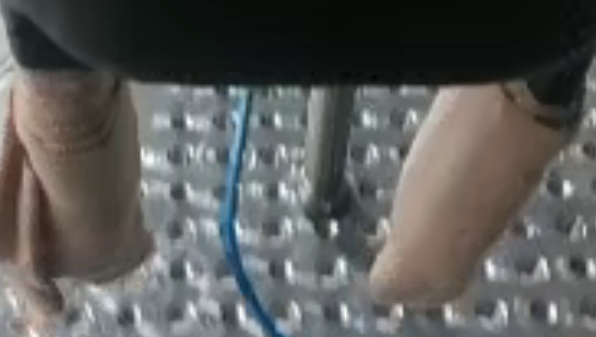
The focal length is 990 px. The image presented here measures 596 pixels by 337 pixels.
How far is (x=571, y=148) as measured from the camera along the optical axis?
31.7 cm

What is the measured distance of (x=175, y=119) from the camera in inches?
12.40

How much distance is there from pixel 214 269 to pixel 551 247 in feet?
0.32

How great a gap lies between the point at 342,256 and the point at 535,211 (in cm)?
6.1

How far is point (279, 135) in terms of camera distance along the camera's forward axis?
313mm

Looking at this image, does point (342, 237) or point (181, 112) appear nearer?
point (342, 237)

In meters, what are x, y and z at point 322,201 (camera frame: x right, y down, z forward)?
(0.007, 0.010, 0.293)

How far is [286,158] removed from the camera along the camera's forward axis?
308mm

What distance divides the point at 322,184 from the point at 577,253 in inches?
2.97

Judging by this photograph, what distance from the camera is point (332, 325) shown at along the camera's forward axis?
27.2cm

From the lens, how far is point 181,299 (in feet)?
0.90

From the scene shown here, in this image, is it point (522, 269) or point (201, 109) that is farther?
point (201, 109)

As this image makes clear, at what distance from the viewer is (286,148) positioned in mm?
310

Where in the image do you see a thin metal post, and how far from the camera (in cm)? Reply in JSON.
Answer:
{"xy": [329, 148], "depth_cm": 27.8}

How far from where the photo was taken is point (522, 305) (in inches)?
11.02

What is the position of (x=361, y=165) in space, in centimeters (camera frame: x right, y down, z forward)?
(2.0, -0.1, 30.8)

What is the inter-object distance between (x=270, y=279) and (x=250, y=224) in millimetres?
20
